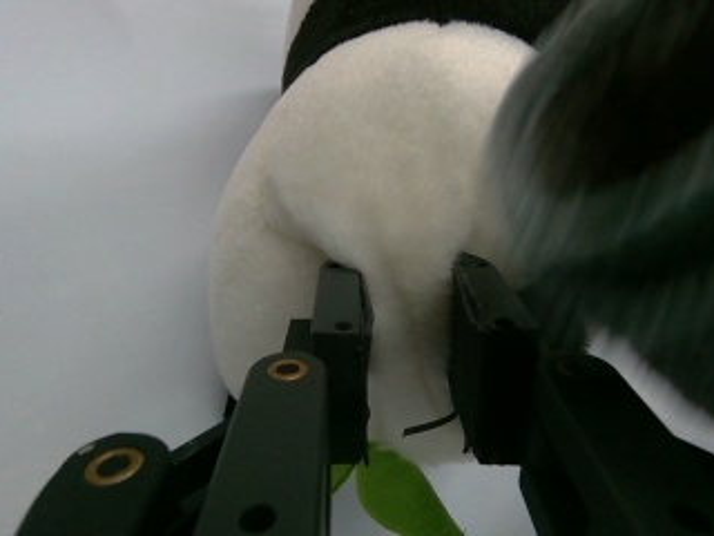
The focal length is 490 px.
farther from camera (the point at [170, 88] vs the point at [47, 190]): point at [170, 88]
farther from camera (the point at [429, 211] vs the point at [476, 481]): point at [476, 481]
farther from camera (the point at [458, 39] vs the point at [219, 148]): point at [219, 148]
the point at [18, 155] z distance from camera (cm): 17.3
